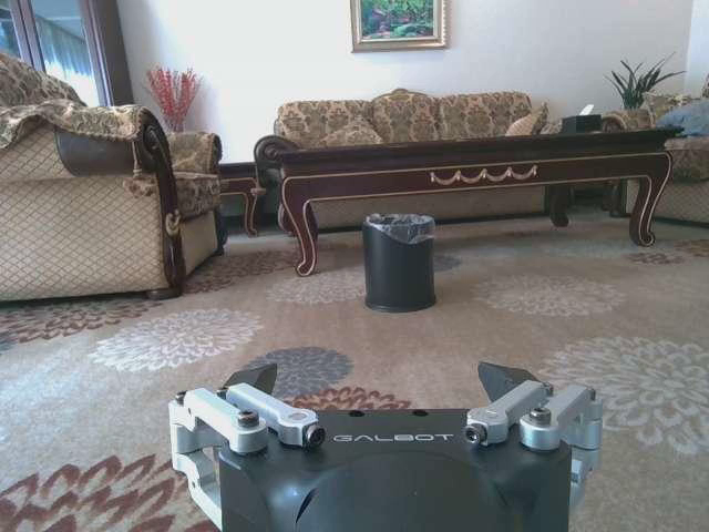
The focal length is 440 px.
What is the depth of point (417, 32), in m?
3.59
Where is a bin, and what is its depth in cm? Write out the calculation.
Position in the image: (399, 262)
Edge pixels: (398, 214), (400, 311)
Apparent span = sqrt((400 - 398)**2 + (311 - 214)**2) = 97 px
Physical span ~ 29.6 cm
Depth = focal length * physical span / apparent span = 440 * 29.6 / 97 = 134.3 cm
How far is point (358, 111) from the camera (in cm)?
340.3
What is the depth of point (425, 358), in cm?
98.5
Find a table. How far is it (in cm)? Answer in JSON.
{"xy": [476, 166], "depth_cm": 180.0}
